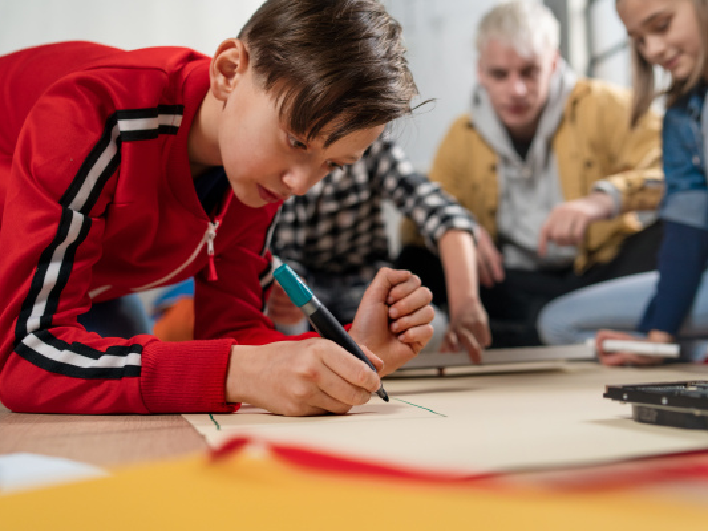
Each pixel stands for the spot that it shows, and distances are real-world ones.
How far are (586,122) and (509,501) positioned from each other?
149 cm

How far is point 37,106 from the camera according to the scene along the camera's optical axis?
627mm

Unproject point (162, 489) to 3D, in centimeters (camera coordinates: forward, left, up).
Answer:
(32, 8, -10)

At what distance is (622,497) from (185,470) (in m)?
0.20

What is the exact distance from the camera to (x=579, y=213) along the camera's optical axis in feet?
4.77

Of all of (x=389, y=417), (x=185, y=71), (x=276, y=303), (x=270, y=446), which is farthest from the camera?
(x=276, y=303)

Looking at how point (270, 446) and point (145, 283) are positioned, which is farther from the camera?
point (145, 283)

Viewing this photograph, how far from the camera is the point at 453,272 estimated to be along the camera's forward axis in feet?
3.88

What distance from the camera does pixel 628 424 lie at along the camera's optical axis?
0.49 m

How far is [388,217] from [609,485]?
142cm

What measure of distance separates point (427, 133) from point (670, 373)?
3.07 ft

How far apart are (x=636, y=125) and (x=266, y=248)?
39.7 inches

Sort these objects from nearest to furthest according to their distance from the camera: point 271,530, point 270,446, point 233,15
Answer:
point 271,530 → point 270,446 → point 233,15

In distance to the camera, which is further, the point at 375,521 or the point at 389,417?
the point at 389,417

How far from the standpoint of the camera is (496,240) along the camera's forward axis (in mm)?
1702

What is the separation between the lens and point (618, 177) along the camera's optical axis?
60.3 inches

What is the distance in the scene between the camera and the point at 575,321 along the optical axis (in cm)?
154

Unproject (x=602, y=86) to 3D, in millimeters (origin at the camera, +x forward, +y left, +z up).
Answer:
(1680, -581, 418)

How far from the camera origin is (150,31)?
1.56 meters

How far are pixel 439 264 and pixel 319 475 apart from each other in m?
1.24

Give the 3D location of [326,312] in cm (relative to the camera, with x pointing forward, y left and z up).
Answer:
(55, 2, -4)

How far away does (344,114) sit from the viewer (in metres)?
0.59

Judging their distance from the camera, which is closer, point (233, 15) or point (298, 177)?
point (298, 177)
